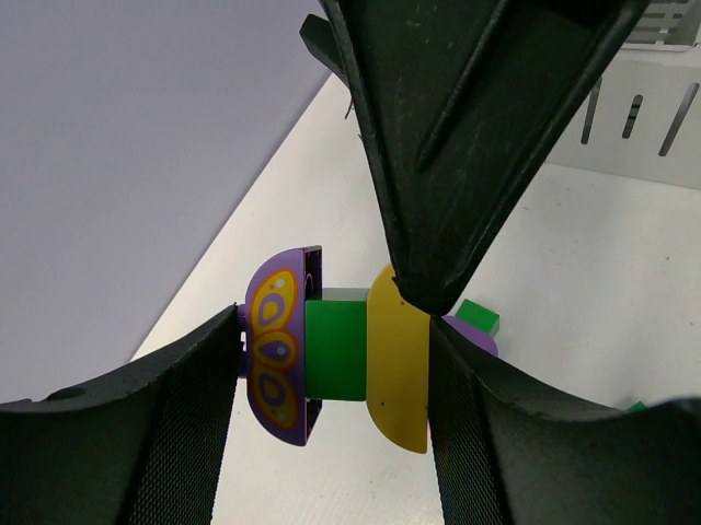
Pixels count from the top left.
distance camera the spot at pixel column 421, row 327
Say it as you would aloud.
Twelve centimetres

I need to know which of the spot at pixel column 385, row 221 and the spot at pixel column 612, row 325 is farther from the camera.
The spot at pixel column 612, row 325

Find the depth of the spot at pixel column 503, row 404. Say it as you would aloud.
Seven centimetres

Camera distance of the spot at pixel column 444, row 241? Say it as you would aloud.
Ten centimetres

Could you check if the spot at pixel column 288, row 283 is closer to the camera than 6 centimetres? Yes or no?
No

